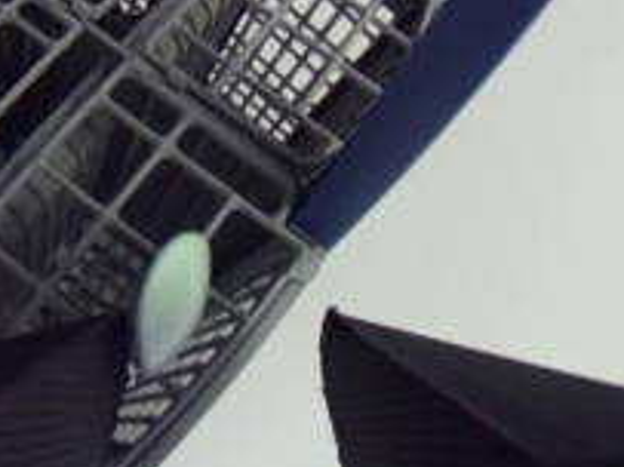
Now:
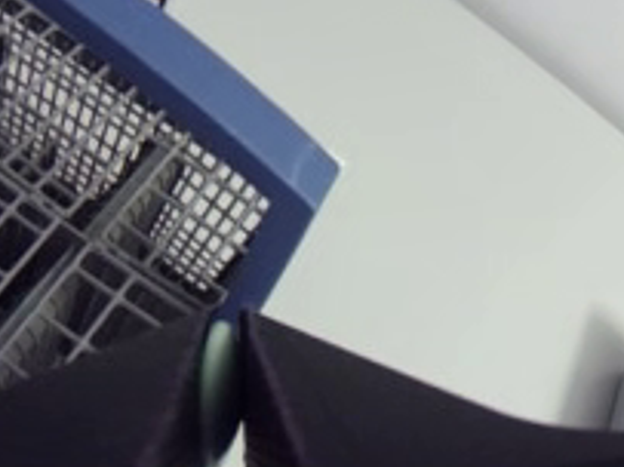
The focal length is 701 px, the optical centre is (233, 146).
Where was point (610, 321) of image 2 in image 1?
out of view
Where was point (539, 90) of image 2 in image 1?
out of view
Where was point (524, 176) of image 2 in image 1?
out of view
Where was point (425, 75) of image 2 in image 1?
out of view
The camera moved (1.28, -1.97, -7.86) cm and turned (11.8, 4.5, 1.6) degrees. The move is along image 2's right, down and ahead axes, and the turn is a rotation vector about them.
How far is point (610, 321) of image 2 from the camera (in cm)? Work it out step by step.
Match in image 1: out of view, so can't triangulate
Estimated depth ≈ 45.2 cm
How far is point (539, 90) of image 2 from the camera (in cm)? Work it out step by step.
Match in image 1: out of view, so can't triangulate
Estimated depth ≈ 58.7 cm
